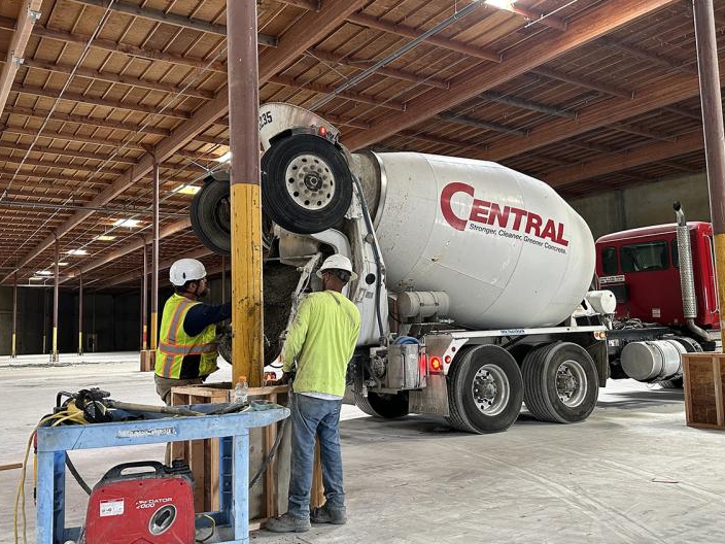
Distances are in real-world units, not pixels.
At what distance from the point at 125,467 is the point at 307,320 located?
4.91 feet

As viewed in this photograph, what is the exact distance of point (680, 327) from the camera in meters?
11.0

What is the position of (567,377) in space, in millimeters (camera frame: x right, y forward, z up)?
(2788, 8706, -1432)

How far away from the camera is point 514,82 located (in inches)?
629

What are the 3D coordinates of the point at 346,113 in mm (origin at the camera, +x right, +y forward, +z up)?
(-435, 17697, 4335)

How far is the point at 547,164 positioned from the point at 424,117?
26.8ft

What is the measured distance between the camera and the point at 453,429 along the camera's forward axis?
26.7 feet

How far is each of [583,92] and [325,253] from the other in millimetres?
12523

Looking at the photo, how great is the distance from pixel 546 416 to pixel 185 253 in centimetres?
3537

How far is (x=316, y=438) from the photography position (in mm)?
4733

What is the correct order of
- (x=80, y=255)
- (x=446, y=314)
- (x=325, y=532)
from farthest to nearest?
(x=80, y=255)
(x=446, y=314)
(x=325, y=532)

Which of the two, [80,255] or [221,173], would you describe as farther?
[80,255]

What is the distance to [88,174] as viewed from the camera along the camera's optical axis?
23491 millimetres

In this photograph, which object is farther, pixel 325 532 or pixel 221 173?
pixel 221 173

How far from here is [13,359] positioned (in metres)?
38.1

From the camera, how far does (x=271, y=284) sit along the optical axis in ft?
22.4

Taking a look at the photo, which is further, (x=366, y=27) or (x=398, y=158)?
(x=366, y=27)

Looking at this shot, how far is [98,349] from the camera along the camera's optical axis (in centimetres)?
5918

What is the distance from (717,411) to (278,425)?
5.98m

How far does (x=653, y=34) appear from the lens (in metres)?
13.7

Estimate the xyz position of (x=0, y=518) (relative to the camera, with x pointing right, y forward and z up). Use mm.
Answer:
(-2641, 4750, -1800)

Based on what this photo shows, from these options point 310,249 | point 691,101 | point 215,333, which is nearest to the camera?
point 215,333

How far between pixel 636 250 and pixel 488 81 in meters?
5.48
